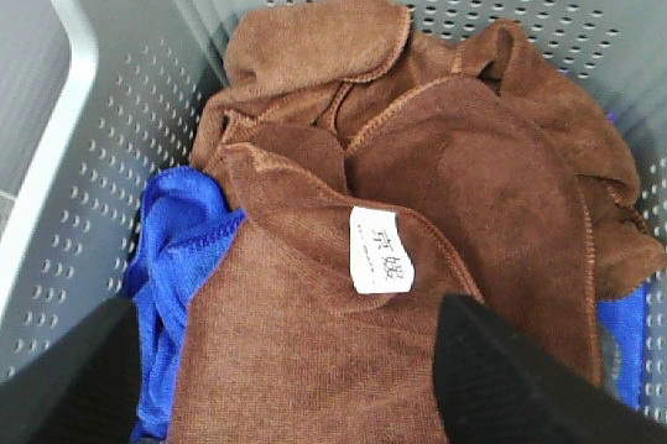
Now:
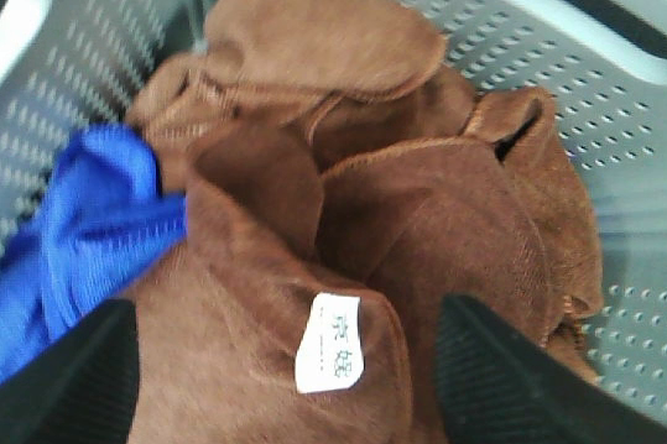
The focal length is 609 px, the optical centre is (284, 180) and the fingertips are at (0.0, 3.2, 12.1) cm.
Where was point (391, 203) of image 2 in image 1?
[415, 155]
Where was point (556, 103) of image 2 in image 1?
[521, 27]
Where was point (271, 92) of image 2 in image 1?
[291, 103]
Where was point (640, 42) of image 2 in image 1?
out of view
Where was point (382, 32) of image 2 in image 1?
[355, 19]
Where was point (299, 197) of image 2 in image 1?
[323, 157]
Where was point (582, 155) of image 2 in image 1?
[572, 66]
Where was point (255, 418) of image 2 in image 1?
[351, 356]
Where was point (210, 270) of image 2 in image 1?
[269, 230]
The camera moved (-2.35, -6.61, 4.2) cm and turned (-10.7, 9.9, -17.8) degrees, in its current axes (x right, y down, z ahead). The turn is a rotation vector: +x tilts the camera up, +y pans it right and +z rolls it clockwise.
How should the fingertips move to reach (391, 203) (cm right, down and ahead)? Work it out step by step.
Same point in image 1: (415, 155)
Lens distortion: small
Corrected for the turn = (415, 155) rotated by (10.7, -9.9, 17.8) degrees = (330, 68)
Disparity in y = 68 - 203 = -135 px
Pixels from centre = 68 - 180 = -112 px
Depth = (focal length × move down - pixels from centre × move ahead) / disparity = (609 × (-6.61) - (-112) × 4.2) / (-135) = (-4025.49 - (-470.4)) / (-135) = -3555.09 / (-135) = 26.3 cm
Right of the camera = (x - centre x) × depth / focal length = (391 - 284) × 26.3 / 609 = 4.6 cm
Down from the camera = (y - centre y) × depth / focal length = (203 - 180) × 26.3 / 609 = 1.0 cm
Offset = (right, down, depth) - fingertips = (4.6, 1.0, 26.3) - (0.0, 3.2, 12.1) = (4.6, -2.2, 14.2) cm
Between the fingers? no
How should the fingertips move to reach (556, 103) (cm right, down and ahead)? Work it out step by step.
Same point in image 1: (521, 27)
Lens distortion: small
Corrected for the turn = (521, 27) rotated by (10.7, -9.9, 17.8) degrees = (469, -21)
Disparity in y = -21 - 103 = -124 px
Pixels from centre = -21 - 180 = -201 px
Depth = (focal length × move down - pixels from centre × move ahead) / disparity = (609 × (-6.61) - (-201) × 4.2) / (-124) = (-4025.49 - (-844.2)) / (-124) = -3181.29 / (-124) = 25.7 cm
Right of the camera ≈ 11.3 cm
Down from the camera ≈ -3.2 cm
Offset = (right, down, depth) - fingertips = (11.3, -3.2, 25.7) - (0.0, 3.2, 12.1) = (11.3, -6.4, 13.6) cm
Between the fingers? no
